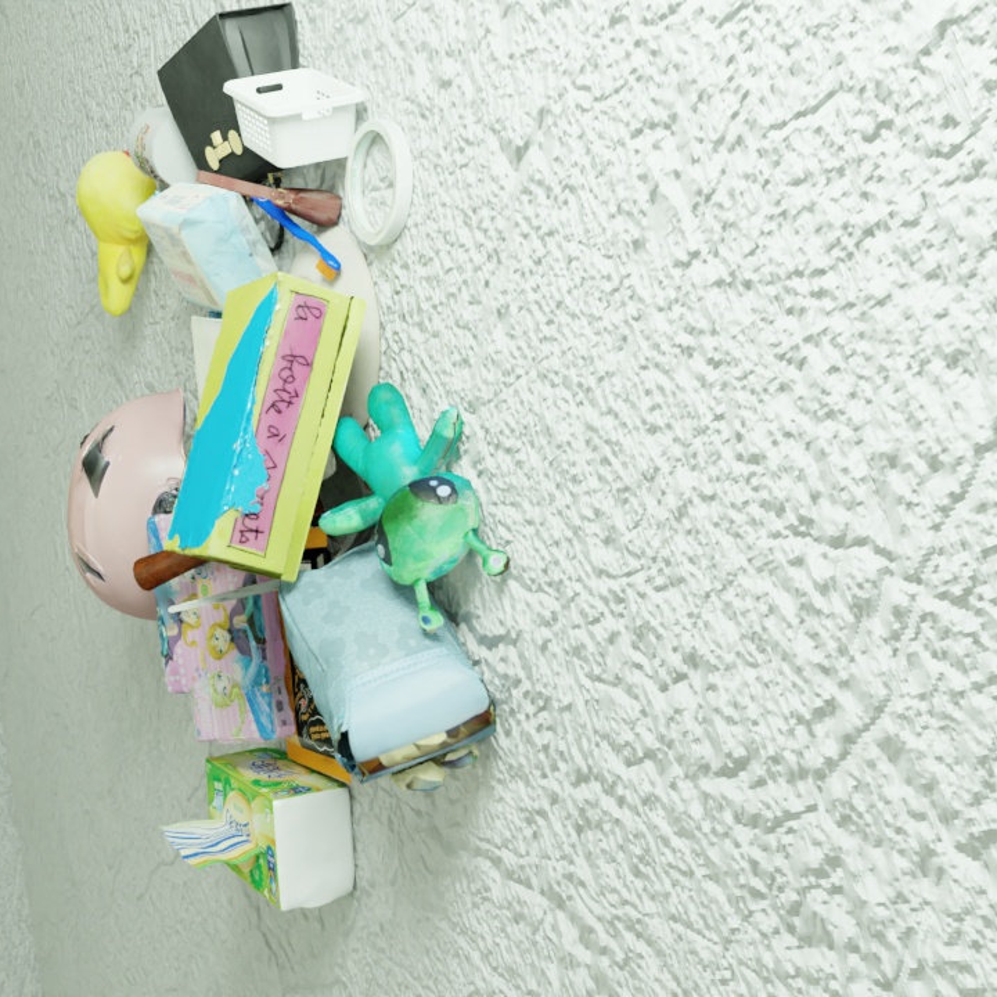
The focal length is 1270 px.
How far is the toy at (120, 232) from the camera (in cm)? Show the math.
Opposite edges: (126, 151), (105, 310)
Real size ~ 18.9 cm
Size in pixels = sqrt((126 - 105)**2 + (310 - 151)**2) = 160 px
Distance from the camera = focal length * real size / size in pixels = 1270 * 18.9 / 160 = 150.0 cm
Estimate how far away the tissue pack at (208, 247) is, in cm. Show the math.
Opposite edges: (152, 195), (221, 311)
Real size ~ 12.9 cm
Size in pixels = sqrt((221 - 152)**2 + (311 - 195)**2) = 135 px
Distance from the camera = focal length * real size / size in pixels = 1270 * 12.9 / 135 = 121.4 cm
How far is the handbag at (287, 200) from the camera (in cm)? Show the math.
Opposite edges: (196, 180), (341, 209)
Real size ~ 12.0 cm
Size in pixels = sqrt((341 - 196)**2 + (209 - 180)**2) = 148 px
Distance from the camera = focal length * real size / size in pixels = 1270 * 12.0 / 148 = 103.0 cm
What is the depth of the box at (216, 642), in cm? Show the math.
Opposite edges: (221, 565), (221, 743)
Real size ~ 16.7 cm
Size in pixels = 743 - 565 = 178 px
Distance from the camera = focal length * real size / size in pixels = 1270 * 16.7 / 178 = 119.2 cm
